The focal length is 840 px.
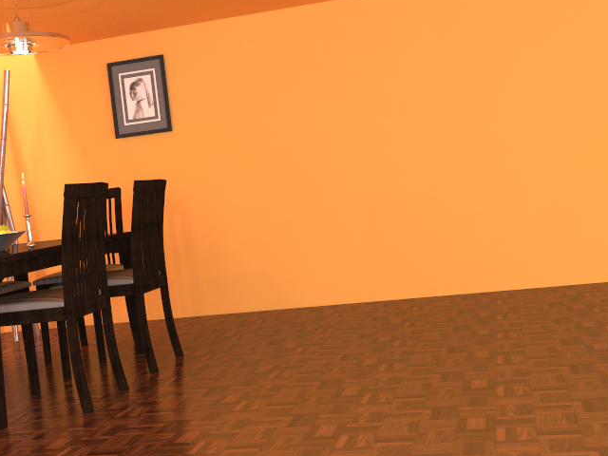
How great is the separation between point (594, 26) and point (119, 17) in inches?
99.6

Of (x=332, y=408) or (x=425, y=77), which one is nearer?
(x=332, y=408)

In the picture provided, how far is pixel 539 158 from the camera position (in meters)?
4.51

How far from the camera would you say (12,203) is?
5240mm

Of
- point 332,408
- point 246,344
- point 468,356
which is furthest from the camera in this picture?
point 246,344

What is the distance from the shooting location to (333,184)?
15.7 feet

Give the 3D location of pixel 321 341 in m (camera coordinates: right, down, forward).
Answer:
(0.08, 0.50, 3.77)

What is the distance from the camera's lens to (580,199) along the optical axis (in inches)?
177

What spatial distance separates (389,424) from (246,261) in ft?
8.54

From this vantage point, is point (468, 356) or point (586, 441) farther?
point (468, 356)

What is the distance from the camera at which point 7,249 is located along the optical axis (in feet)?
11.7

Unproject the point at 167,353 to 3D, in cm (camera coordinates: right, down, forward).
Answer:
(-63, 58, 391)

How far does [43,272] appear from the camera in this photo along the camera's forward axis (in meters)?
5.23

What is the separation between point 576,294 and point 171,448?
249 centimetres

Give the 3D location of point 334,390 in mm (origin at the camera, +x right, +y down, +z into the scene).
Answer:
(103, 546, 2863)

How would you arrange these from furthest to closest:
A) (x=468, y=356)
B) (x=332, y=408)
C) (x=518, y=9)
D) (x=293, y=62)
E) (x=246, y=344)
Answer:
(x=293, y=62)
(x=518, y=9)
(x=246, y=344)
(x=468, y=356)
(x=332, y=408)

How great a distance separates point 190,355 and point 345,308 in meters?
1.13

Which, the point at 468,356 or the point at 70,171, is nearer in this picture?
the point at 468,356

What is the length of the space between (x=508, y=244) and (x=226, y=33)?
200 cm

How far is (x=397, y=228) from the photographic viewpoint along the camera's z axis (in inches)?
186

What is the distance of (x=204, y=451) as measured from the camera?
2.36 metres

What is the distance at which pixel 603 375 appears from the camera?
2656mm

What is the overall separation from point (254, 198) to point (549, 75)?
1.77 meters
